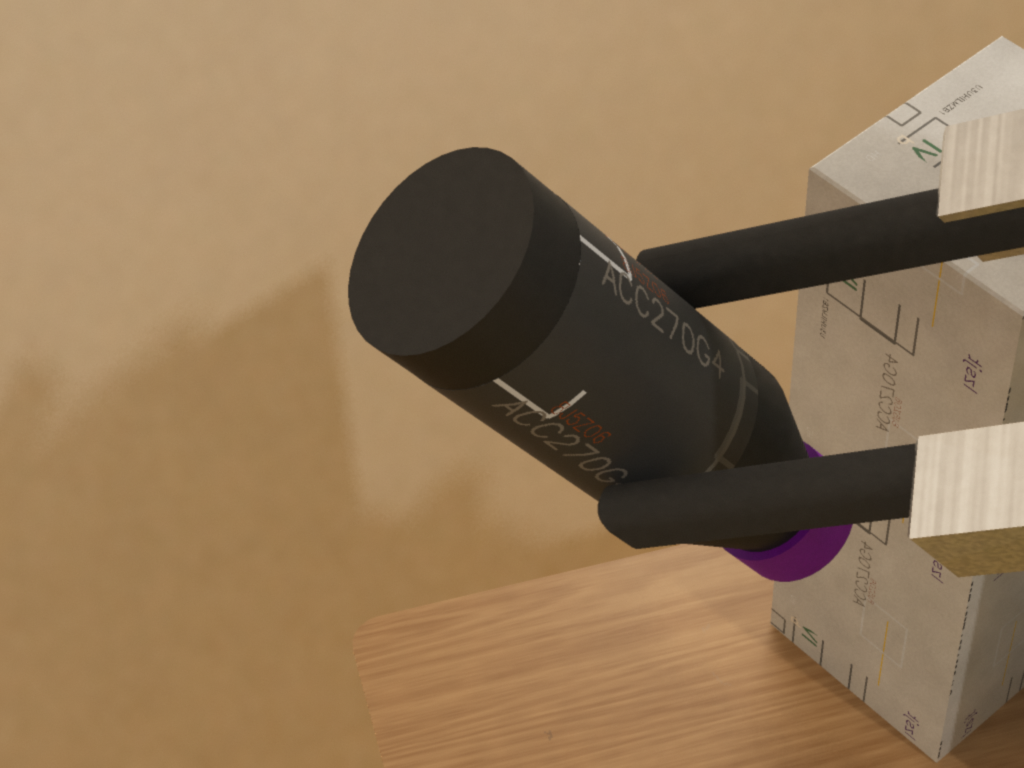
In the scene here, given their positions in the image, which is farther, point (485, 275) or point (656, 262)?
point (656, 262)

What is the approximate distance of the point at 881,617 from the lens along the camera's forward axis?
0.680 metres

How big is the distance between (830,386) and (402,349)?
0.769 feet

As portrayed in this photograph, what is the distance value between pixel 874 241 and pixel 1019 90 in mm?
172

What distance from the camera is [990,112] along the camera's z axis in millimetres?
597

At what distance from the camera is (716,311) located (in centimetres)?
121.2

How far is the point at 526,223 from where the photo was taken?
0.420 meters

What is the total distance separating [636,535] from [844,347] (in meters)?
0.176

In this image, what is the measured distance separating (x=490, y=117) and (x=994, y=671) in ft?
1.350

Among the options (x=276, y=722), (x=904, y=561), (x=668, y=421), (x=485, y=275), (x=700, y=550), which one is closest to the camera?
(x=485, y=275)

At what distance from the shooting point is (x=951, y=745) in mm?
701

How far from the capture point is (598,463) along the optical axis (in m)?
0.456

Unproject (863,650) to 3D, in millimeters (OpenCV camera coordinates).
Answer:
(106, 81, 699)

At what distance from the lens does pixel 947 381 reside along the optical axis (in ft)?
1.933

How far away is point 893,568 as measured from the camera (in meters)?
0.660

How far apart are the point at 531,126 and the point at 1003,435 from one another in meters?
0.642

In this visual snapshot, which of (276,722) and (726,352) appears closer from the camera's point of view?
(726,352)

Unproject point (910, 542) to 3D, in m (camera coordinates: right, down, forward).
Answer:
(0.111, 0.044, 0.645)

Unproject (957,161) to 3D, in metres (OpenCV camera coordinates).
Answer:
(0.085, -0.042, 0.440)

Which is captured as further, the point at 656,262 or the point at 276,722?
the point at 276,722

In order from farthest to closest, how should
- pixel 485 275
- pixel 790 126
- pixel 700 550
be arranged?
pixel 790 126 → pixel 700 550 → pixel 485 275

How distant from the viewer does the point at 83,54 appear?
2.826 ft

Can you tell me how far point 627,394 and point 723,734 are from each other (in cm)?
29.1
